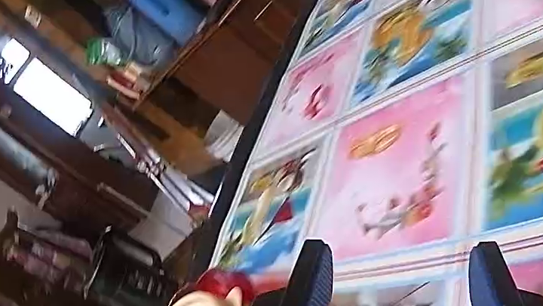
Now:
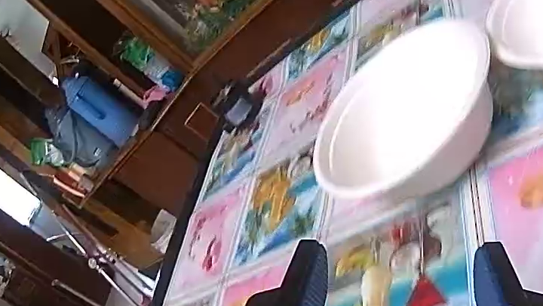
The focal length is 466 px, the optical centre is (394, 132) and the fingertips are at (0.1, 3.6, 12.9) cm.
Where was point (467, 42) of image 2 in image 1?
out of view
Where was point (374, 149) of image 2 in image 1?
out of view
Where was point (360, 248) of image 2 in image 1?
[540, 55]
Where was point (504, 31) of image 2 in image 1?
out of view
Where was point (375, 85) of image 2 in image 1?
out of view
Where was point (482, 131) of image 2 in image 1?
out of view
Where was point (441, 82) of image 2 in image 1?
out of view
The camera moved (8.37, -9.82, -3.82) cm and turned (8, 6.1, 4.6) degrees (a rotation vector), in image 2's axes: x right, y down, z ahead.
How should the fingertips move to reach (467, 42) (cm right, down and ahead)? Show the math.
Match in image 1: out of view, so can't triangulate
Estimated depth ≈ 31.3 cm
Right of the camera ≈ 5.0 cm
Down from the camera ≈ -6.2 cm
From the fingertips = (right, down, depth) - fingertips = (5.0, -6.2, 31.3) - (0.1, 3.6, 12.9) = (4.9, -9.8, 18.4) cm
Between the fingers? no
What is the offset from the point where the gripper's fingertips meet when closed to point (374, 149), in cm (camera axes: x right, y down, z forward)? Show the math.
Match in image 1: out of view, so can't triangulate
Estimated depth ≈ 36.1 cm
Right of the camera = (x - centre x) × depth / focal length = (374 - 394) × 36.1 / 466 = -1.5 cm
Down from the camera = (y - centre y) × depth / focal length = (149 - 132) × 36.1 / 466 = 1.3 cm
From the fingertips = (right, down, depth) - fingertips = (-1.5, 1.3, 36.1) - (0.1, 3.6, 12.9) = (-1.6, -2.3, 23.2) cm
Between the fingers? no
